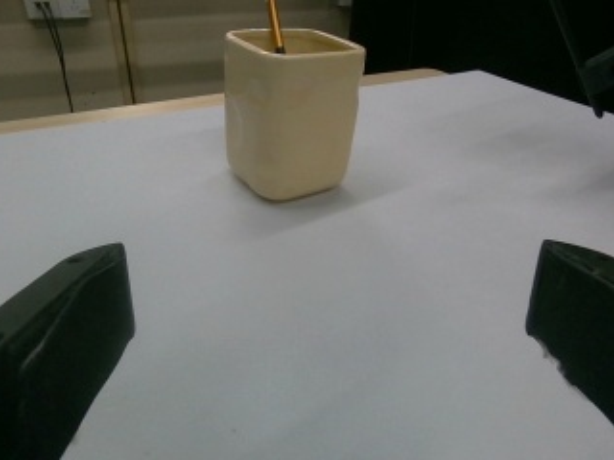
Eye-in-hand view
What's the z-distance of the cup at (294, 108) from the camera?
The depth of the cup at (294, 108) is 272 mm.
What does the cup at (294, 108) measure across?
The true width of the cup at (294, 108) is 98 mm.
